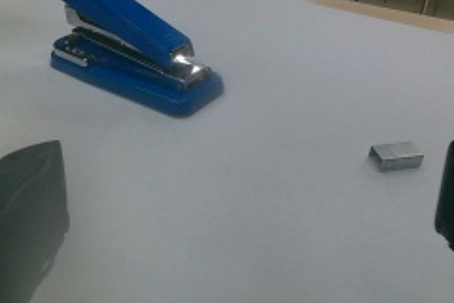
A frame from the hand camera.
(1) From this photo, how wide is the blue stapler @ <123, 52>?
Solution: About 5.6 cm.
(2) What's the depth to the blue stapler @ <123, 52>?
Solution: 27.8 cm from the camera.
